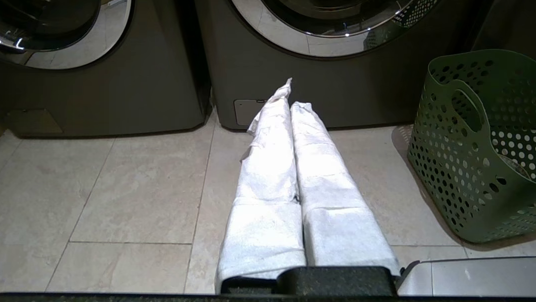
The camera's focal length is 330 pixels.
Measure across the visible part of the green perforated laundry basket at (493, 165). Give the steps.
True size ~ 46.0 cm
Endpoints: (493, 49), (493, 239)
Size in the image = 239 - 49 = 190 px
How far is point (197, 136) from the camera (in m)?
1.071
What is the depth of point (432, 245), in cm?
78.5
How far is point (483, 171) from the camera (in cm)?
63.4
